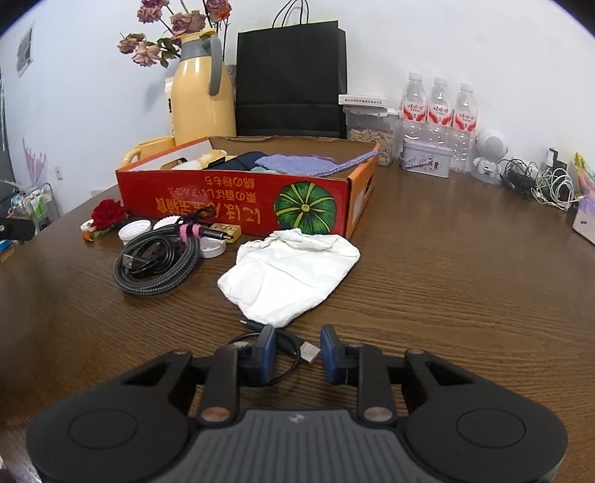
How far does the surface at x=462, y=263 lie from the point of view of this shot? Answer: 245 millimetres
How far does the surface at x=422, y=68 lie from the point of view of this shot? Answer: 487 millimetres
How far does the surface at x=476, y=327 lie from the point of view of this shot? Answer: 176 millimetres
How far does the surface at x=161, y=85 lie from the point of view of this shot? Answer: 699 millimetres
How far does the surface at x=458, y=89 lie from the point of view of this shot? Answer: 481 millimetres
